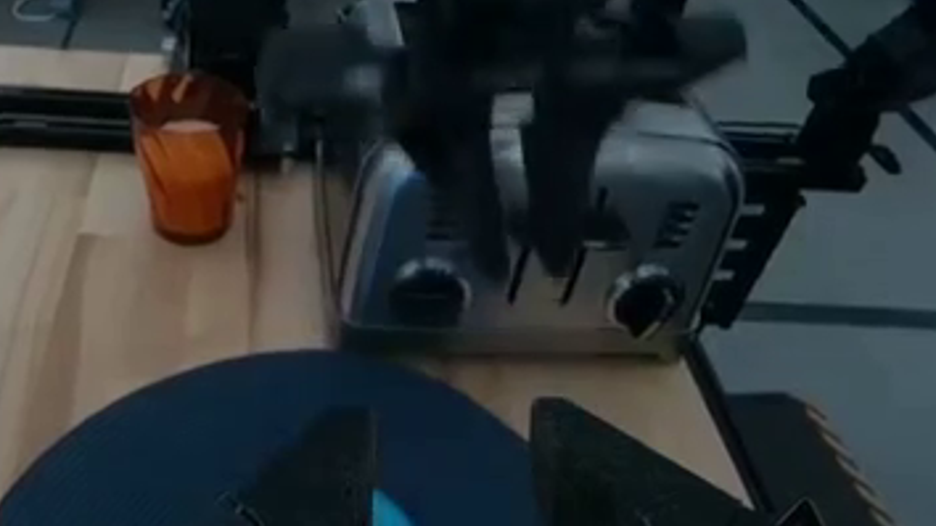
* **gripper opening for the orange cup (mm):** 78
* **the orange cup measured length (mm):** 138
